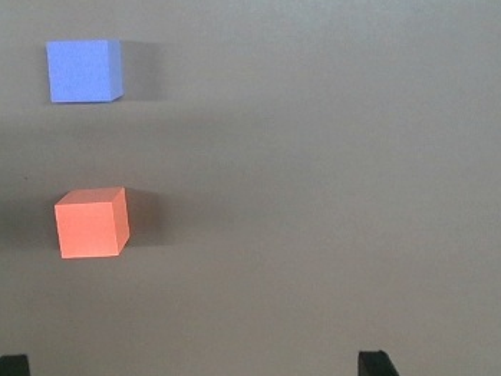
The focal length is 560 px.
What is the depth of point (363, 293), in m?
0.659
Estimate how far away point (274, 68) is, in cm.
60.2
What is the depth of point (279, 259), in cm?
65.3
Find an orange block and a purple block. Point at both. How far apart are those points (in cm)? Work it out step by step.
Orange block: pixel (92, 223), depth ≈ 58.3 cm
Purple block: pixel (82, 71), depth ≈ 54.4 cm
Gap in the image plane ≈ 15.4 cm
Depth gap = 58.3 - 54.4 = 3.9 cm
Total distance = √(gap in the image plane² + depth gap²) = √(15.4² + 3.9²) = 15.9 cm
